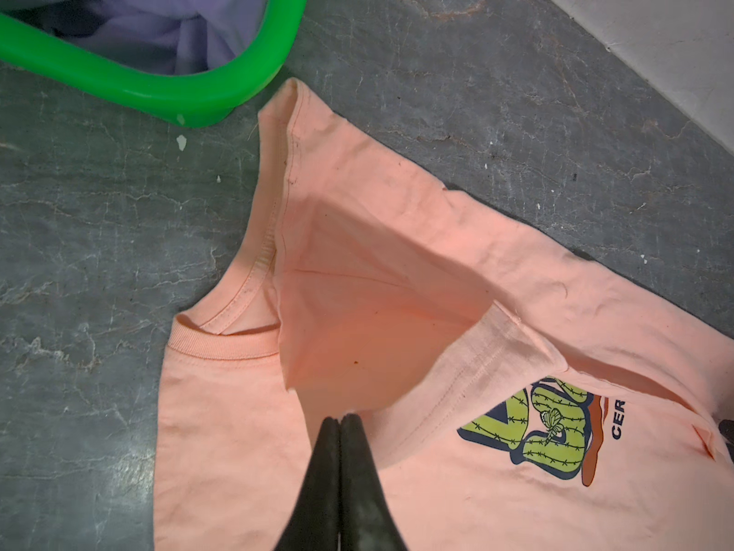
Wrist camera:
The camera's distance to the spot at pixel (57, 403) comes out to 17.4 centimetres.
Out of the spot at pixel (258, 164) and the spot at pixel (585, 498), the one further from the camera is the spot at pixel (585, 498).
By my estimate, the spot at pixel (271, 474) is 21.9 centimetres from the camera.
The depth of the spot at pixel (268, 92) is 23.0 centimetres.
